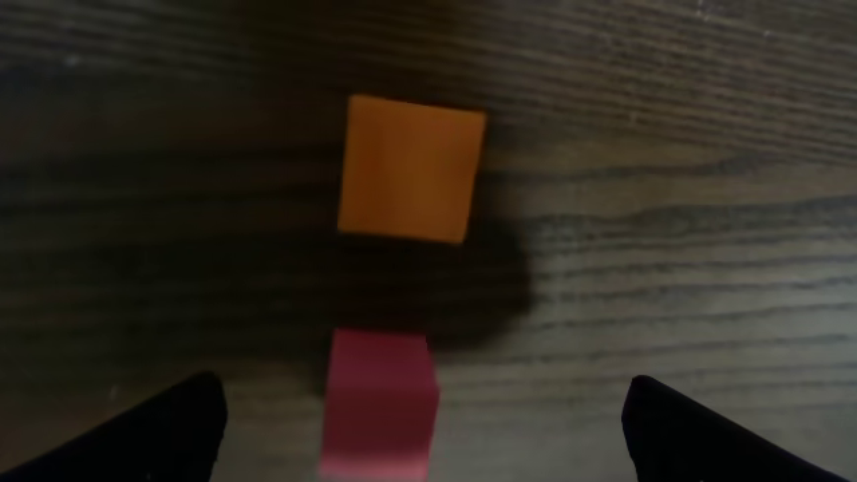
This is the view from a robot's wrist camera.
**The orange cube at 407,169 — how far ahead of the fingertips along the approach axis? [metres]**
0.010 metres

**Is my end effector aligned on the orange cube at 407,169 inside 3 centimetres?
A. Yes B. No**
B.

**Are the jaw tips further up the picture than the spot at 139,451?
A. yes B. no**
A.

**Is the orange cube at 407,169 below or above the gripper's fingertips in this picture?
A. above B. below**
A.

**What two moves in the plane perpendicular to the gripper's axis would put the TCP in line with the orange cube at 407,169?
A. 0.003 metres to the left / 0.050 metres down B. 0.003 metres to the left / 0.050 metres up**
B.

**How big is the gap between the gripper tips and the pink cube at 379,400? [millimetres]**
10 millimetres

